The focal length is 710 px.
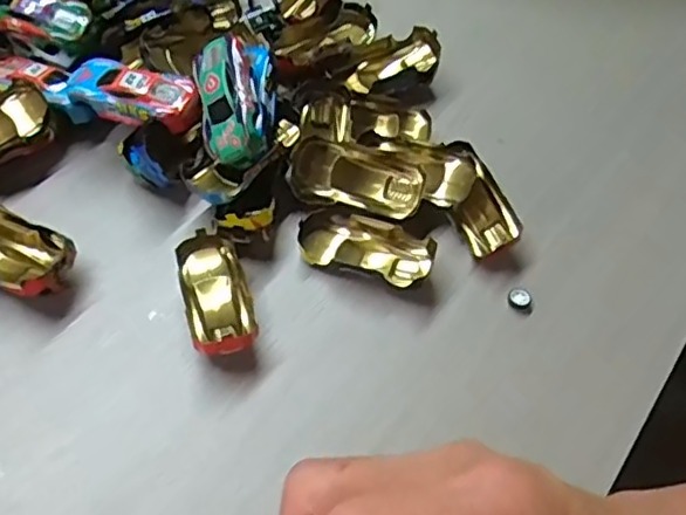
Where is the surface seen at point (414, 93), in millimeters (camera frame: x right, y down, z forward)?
(41, -93, 399)

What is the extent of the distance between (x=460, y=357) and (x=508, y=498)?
139 millimetres

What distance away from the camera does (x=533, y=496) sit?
0.184 m

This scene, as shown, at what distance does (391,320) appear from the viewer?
321 mm

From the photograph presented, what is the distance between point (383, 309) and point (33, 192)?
18.1cm

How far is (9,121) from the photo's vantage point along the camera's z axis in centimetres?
34.5

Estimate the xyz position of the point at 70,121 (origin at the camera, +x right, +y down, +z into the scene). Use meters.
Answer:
(-0.138, -0.069, 0.357)

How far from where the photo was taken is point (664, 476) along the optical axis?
1206 millimetres

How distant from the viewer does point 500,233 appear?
0.349m

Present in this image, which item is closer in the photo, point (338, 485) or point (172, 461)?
point (338, 485)

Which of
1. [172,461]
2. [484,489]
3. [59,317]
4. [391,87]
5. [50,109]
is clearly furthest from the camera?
[391,87]

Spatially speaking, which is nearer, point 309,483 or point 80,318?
point 309,483

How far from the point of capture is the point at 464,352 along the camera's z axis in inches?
12.54

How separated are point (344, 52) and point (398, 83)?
0.035m

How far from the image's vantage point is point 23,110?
1.090ft

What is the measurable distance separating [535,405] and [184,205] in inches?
7.53

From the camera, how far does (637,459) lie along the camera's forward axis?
120.4 centimetres

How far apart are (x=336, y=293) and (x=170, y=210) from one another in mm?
94

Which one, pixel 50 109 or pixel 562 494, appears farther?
pixel 50 109

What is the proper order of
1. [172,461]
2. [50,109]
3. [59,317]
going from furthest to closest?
[50,109] → [59,317] → [172,461]

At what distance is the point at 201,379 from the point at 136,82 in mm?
143

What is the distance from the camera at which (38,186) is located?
349mm

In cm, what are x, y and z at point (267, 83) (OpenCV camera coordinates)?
(-3.7, -8.5, 34.5)
